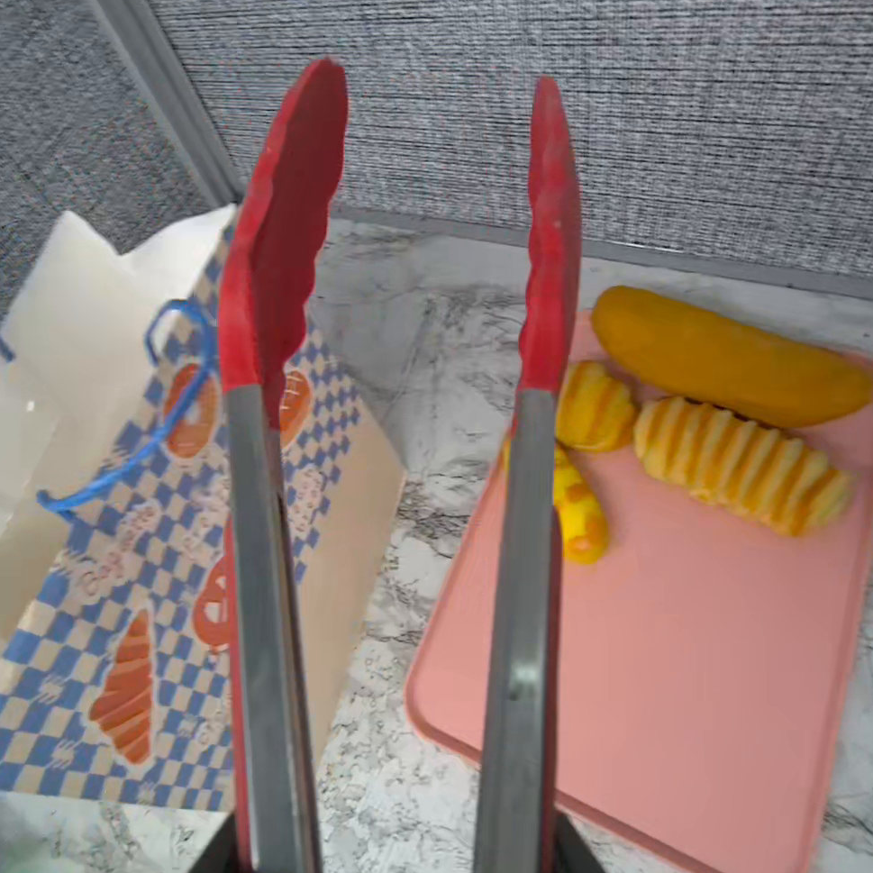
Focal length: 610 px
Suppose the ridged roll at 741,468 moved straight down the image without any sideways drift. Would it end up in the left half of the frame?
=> No.
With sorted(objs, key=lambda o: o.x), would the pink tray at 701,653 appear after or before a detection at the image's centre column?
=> After.
